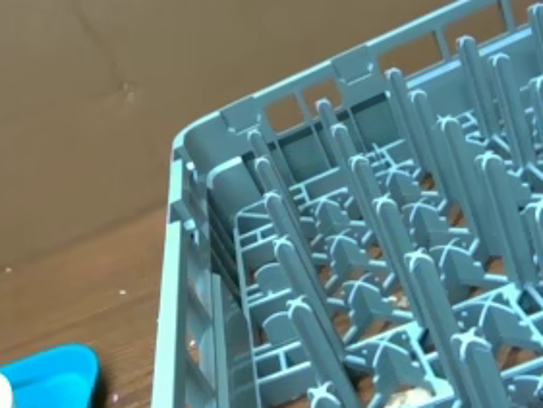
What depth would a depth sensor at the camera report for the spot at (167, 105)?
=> around 59.6cm
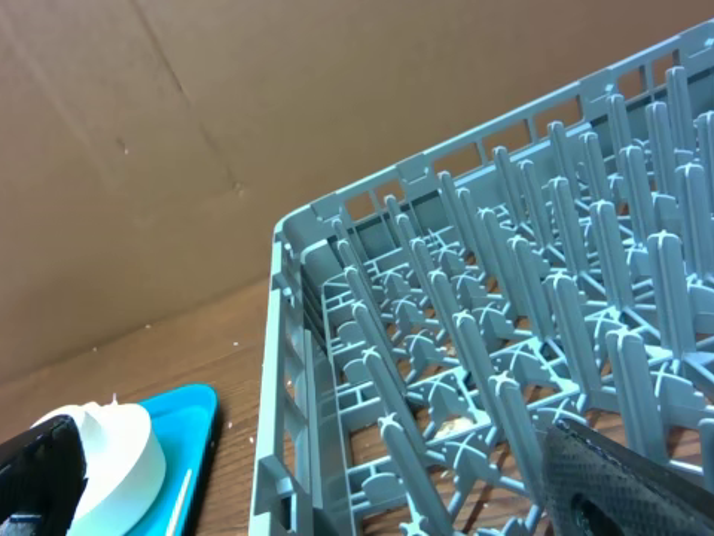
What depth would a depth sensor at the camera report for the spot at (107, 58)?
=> around 51.3cm
